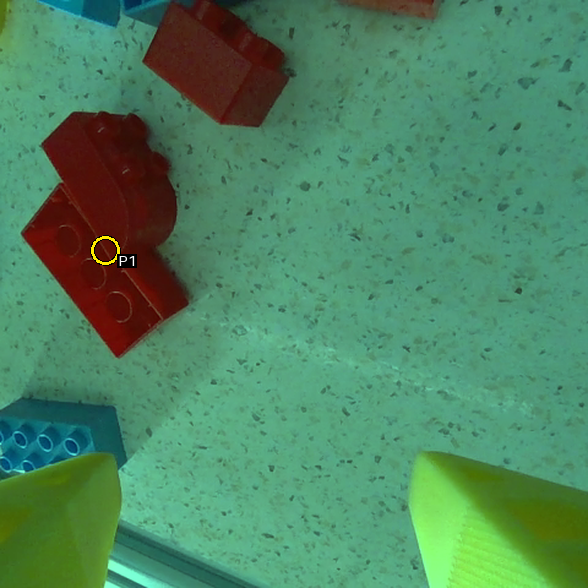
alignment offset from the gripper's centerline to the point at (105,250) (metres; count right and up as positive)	-0.054, 0.014
